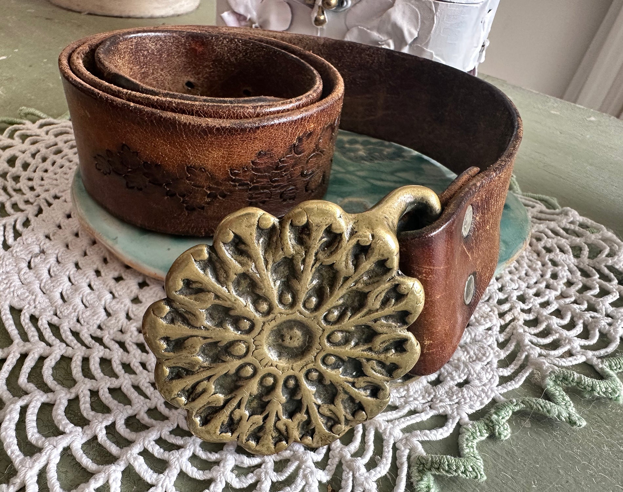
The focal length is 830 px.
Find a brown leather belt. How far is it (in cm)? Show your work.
Pixel: (290, 141)
Edge pixels: (65, 82), (504, 197)
Apparent span = sqrt((504 - 65)^2 + (197 - 82)^2) = 454 px
Physical span ≈ 15.1 cm
Distance = focal length * physical span / apparent span = 830 * 15.1 / 454 = 27.6 cm
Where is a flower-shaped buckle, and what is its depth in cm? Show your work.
Pixel: (290, 323)
Edge pixels: (172, 403), (439, 211)
Apparent span = sqrt((439 - 172)^2 + (403 - 211)^2) = 329 px
Physical span ≈ 8.5 cm
Distance = focal length * physical span / apparent span = 830 * 8.5 / 329 = 21.4 cm
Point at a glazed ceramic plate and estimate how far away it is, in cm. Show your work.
Pixel: (346, 189)
Edge pixels: (84, 227), (511, 193)
Apparent span = sqrt((511 - 84)^2 + (227 - 193)^2) = 428 px
Physical span ≈ 16.6 cm
Distance = focal length * physical span / apparent span = 830 * 16.6 / 428 = 32.2 cm
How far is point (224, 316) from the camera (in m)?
0.22
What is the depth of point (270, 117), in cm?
26.2
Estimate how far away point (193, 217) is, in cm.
27.6
